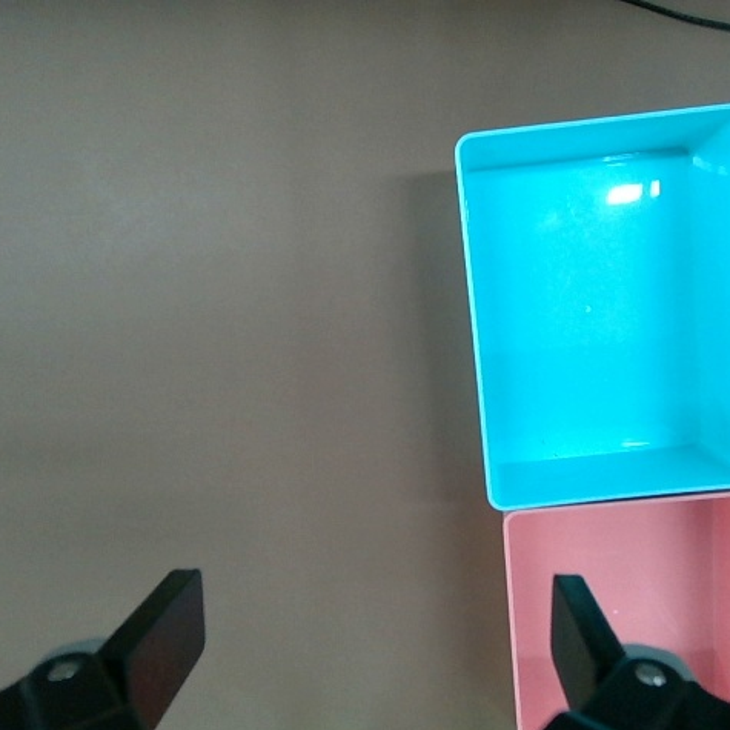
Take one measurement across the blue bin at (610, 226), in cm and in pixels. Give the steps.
True size ~ 32.0 cm
Edges: (602, 119), (638, 495)
Size in pixels = sqrt((638 - 602)**2 + (495 - 119)**2) = 378 px
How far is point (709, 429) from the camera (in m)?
0.585
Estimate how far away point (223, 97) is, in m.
0.572
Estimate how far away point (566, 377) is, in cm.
60.3
